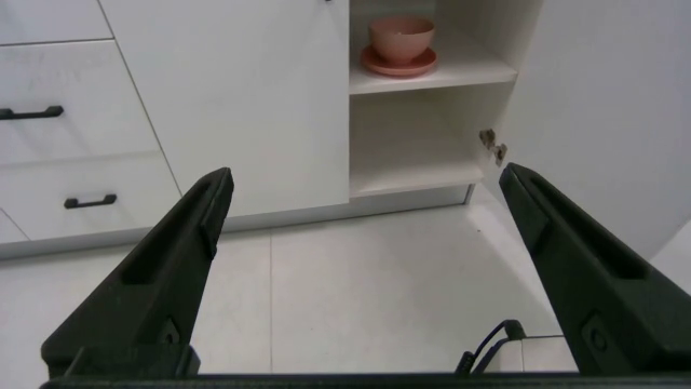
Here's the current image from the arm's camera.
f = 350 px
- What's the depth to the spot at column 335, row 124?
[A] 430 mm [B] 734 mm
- [B]
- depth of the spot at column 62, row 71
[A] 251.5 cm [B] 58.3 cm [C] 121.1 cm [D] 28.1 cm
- [B]
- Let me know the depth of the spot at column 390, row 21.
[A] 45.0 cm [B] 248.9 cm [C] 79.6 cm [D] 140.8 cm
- [C]
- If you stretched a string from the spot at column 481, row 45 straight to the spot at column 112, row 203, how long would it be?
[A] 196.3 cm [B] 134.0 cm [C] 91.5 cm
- [C]
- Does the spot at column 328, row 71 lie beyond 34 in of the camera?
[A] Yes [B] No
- [B]
